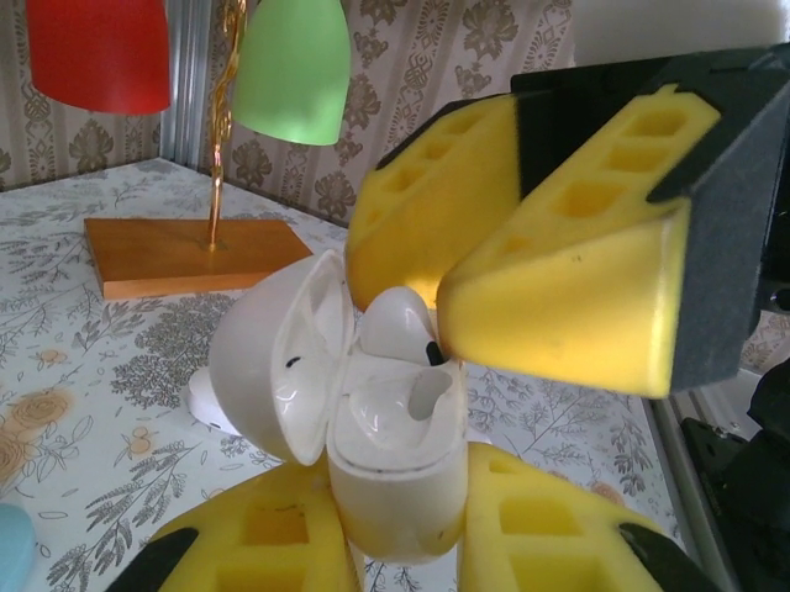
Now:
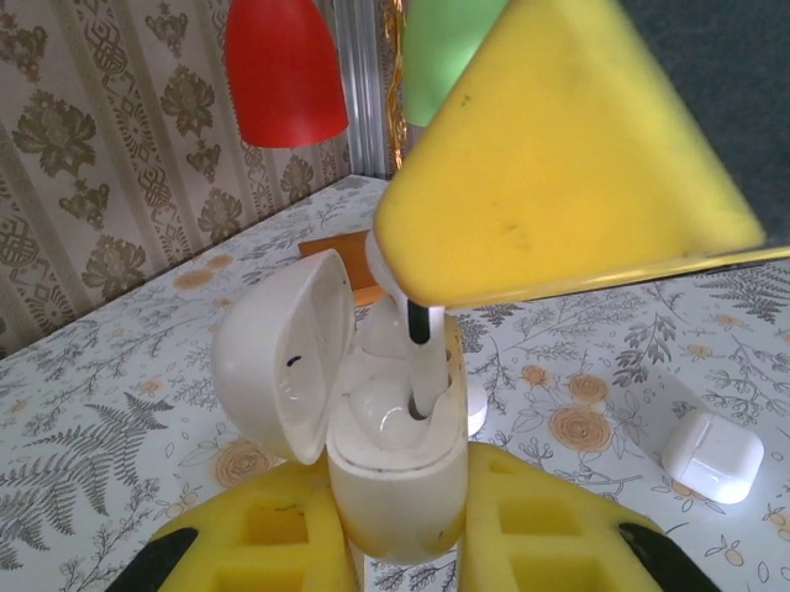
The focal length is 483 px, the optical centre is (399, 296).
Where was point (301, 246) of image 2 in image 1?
[88, 222]
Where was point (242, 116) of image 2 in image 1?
[40, 61]
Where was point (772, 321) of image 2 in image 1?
hidden
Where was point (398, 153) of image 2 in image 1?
[217, 148]
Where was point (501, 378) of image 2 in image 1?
hidden
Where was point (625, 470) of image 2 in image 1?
hidden
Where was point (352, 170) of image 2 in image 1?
[160, 153]
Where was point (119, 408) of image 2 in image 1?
out of view
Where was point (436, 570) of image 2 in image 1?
hidden
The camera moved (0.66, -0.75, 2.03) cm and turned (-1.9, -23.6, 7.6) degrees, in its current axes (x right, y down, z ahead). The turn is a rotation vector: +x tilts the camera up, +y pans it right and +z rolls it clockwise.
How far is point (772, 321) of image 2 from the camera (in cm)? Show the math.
Same point in image 1: hidden, so can't triangulate
Depth by eye: about 40.4 cm
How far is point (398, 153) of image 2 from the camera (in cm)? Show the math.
Same point in image 1: (217, 148)
Lens distortion: small
With the camera's turn undone = (217, 148) rotated by (1.9, 23.6, -7.6) degrees = (405, 152)
Parallax in x = 405 - 398 = 7 px, too small to triangulate
Depth by eye: about 46.8 cm
